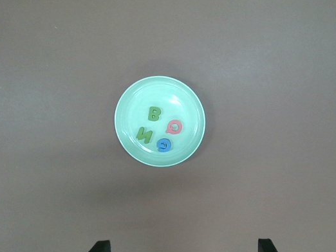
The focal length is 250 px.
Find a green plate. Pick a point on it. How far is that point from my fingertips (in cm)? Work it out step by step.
Where the fingertips would meet: at (184, 244), depth ≈ 16.4 cm
Green plate: at (132, 135), depth ≈ 56.5 cm
Ahead = object depth − fingertip depth = 56.5 − 16.4 = 40.1 cm
Right of the fingertips ≈ -14.5 cm
Down from the fingertips ≈ -9.9 cm
Total distance = √(ahead² + right² + down²) = √(40.1² + (-14.5)² + (-9.9)²) = 43.8 cm
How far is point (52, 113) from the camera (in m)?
0.560
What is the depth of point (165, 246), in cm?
63.4
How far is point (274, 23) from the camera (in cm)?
52.5
